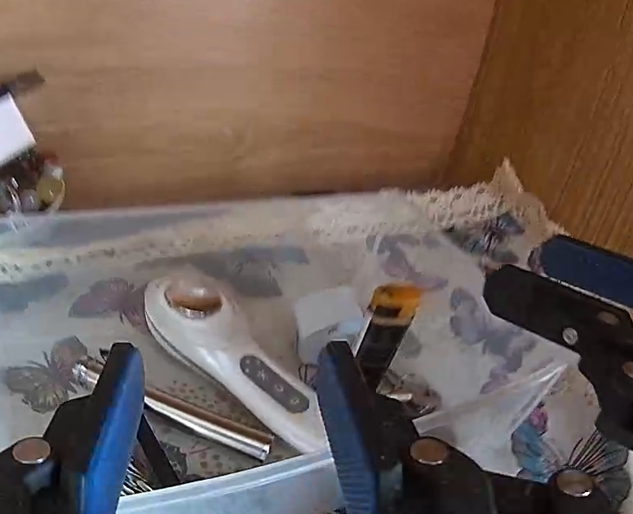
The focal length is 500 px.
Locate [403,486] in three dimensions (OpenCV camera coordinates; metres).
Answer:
(0.015, 0.037, 0.075)

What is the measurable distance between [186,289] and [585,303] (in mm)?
193

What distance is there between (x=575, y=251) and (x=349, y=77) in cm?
29.6

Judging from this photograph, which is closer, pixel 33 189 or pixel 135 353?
pixel 135 353

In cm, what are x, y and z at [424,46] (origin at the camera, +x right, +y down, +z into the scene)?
(10.9, -19.9, 44.5)

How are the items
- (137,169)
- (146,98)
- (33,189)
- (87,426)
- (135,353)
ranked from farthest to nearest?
(137,169), (146,98), (33,189), (135,353), (87,426)

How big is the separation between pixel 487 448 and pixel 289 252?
0.646 ft

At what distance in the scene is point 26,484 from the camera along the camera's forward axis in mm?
62

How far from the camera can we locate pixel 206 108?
38.1cm

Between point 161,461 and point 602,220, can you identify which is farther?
point 602,220

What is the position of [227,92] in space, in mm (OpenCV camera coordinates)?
(-68, -132, 381)

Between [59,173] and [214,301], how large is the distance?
0.145m

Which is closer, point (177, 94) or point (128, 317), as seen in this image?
point (128, 317)

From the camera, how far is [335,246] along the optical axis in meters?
0.392

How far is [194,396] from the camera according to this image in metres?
0.246

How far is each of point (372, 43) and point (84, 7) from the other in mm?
247

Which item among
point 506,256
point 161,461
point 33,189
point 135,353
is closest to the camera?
point 135,353

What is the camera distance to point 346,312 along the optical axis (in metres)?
0.276

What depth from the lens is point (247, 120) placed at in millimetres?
406

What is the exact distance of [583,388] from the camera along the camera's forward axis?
0.304 meters

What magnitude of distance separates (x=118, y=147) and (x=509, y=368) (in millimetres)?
332

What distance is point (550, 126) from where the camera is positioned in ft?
1.403

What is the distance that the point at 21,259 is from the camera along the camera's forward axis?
25.9 cm
